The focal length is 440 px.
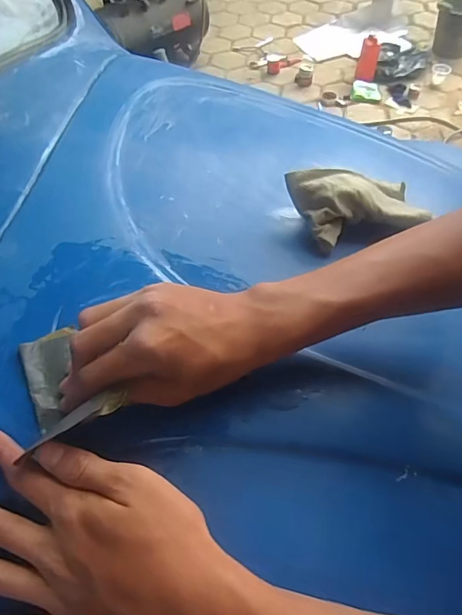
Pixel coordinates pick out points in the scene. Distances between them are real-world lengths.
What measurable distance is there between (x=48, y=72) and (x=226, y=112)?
23.5 cm

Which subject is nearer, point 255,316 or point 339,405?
point 255,316

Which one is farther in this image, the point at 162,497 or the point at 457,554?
the point at 457,554

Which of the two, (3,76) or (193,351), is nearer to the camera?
(193,351)

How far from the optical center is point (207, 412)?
312 mm

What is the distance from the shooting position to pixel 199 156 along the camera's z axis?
495mm

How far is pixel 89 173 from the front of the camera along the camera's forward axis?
1.471ft

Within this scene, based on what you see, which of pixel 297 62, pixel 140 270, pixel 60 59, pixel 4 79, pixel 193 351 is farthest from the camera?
pixel 297 62

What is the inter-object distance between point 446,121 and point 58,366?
2.248 metres

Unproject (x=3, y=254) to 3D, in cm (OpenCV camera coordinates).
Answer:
(-19.1, -4.5, 36.5)

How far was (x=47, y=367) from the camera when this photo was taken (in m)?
0.311

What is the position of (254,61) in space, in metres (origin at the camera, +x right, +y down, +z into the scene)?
(0.126, -1.319, 2.347)

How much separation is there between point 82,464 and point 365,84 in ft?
7.610

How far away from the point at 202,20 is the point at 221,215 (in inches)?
88.64

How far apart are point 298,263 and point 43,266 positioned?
8.97 inches

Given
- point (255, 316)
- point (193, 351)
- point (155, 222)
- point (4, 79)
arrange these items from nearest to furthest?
point (193, 351)
point (255, 316)
point (155, 222)
point (4, 79)

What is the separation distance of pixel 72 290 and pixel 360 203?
27.7cm

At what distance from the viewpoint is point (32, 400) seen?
0.299m

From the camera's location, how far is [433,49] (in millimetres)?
2244

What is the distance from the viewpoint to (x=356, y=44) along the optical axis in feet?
7.802

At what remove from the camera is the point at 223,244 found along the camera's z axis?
16.37 inches

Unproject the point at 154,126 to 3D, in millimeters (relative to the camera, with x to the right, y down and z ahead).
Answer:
(-92, -219, 526)

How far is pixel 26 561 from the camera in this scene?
238 millimetres
